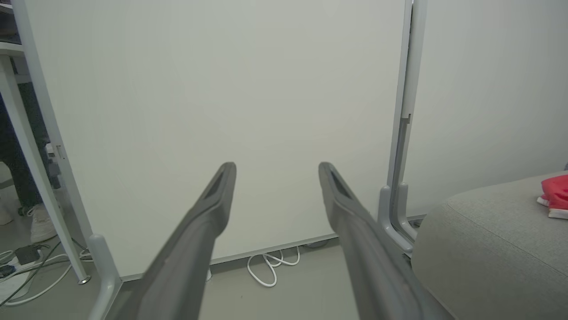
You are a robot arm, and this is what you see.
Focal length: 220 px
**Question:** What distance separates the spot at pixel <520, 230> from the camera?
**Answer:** I'd say 0.377 m.

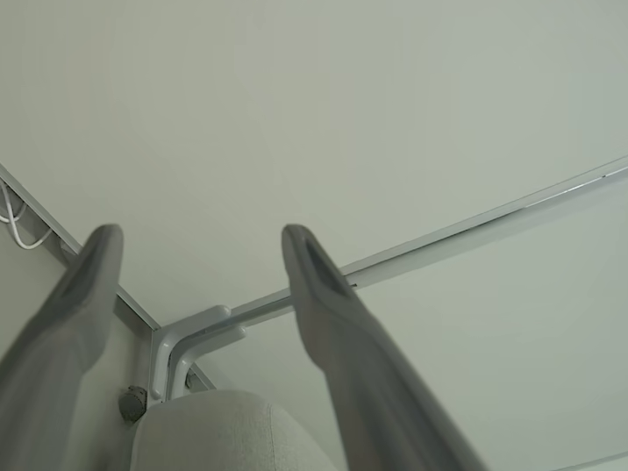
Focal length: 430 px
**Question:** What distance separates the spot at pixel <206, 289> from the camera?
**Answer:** I'd say 0.878 m.

